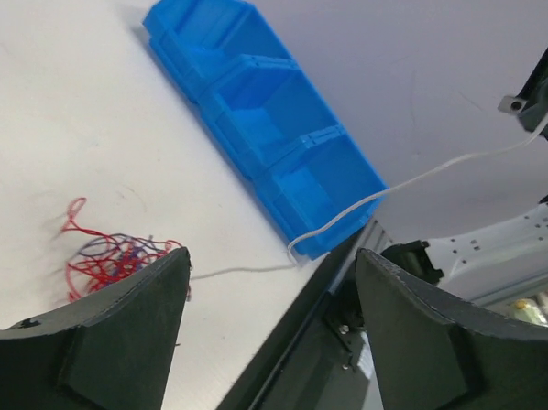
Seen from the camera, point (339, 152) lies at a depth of 70.4 centimeters.
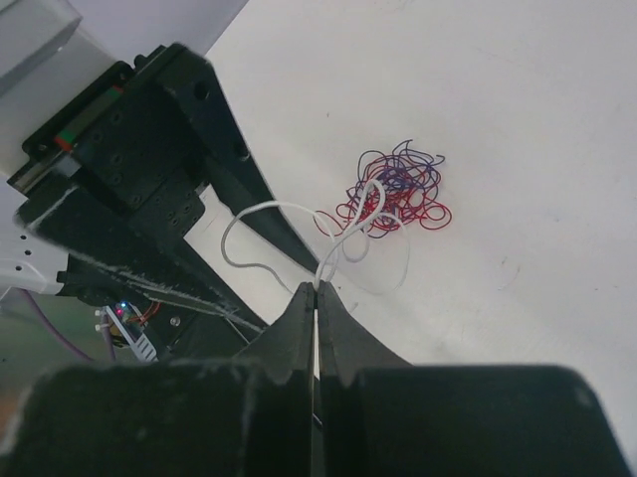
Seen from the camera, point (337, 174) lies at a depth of 51.4 centimeters.
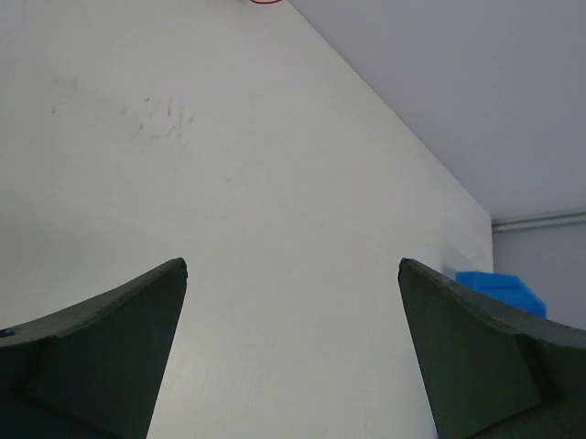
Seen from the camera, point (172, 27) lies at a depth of 31.7 centimeters.
